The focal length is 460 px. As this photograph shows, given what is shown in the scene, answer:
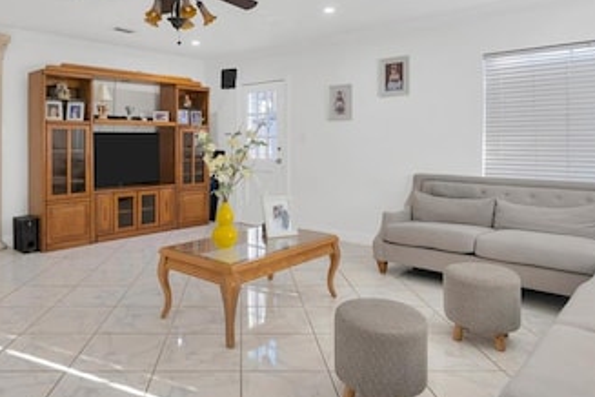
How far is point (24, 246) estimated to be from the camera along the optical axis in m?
4.70

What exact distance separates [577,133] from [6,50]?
5.79 metres

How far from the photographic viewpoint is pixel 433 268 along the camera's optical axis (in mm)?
4081

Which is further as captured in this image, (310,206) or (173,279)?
(310,206)

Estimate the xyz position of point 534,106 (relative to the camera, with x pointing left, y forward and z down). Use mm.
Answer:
(-2128, 4411, -880)

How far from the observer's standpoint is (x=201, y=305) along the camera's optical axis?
344 centimetres

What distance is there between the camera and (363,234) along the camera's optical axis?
5.54 meters

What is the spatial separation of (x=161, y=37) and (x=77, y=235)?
2570 mm

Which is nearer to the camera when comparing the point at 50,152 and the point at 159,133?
the point at 50,152

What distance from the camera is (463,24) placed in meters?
4.63

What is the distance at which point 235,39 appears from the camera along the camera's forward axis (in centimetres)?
540

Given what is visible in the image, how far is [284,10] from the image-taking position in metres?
4.20

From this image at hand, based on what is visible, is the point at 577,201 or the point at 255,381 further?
the point at 577,201

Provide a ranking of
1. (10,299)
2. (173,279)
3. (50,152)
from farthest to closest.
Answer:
(50,152), (173,279), (10,299)

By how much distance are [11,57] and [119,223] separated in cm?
231

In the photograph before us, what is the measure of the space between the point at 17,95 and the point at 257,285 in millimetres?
3532

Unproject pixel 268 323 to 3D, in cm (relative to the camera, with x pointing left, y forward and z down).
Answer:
(23, 317, 81)

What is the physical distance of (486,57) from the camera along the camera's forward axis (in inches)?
180

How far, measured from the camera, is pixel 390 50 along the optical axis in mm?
5081

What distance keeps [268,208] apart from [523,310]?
1993 millimetres

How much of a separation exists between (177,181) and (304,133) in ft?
6.10

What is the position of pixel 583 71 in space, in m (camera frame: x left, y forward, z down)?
(-2.43, 4.16, -1.13)

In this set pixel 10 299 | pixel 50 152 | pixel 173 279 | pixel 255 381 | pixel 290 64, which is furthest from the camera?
pixel 290 64
